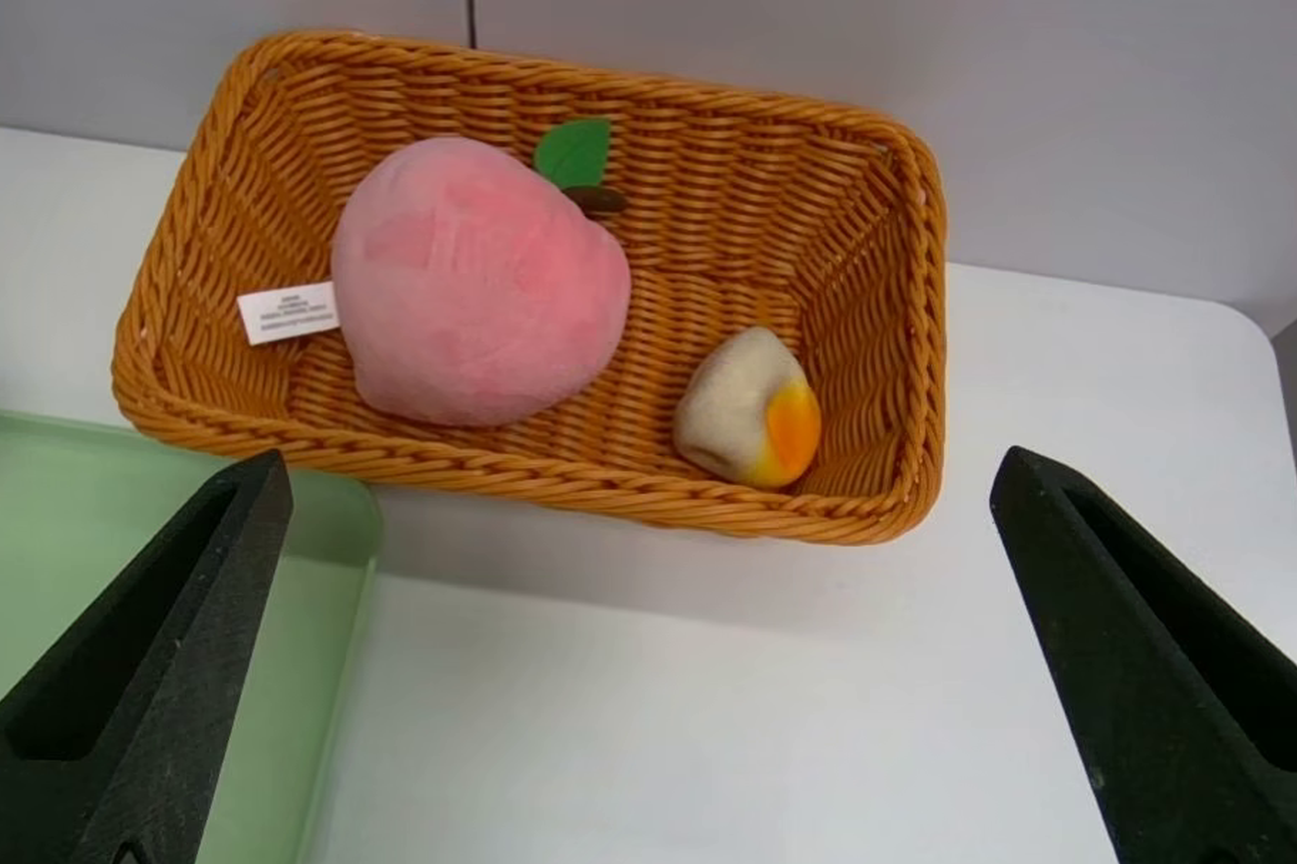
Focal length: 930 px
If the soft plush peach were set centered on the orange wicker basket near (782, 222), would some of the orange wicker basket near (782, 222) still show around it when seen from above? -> Yes
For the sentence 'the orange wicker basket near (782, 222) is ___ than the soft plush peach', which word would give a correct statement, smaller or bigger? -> Bigger
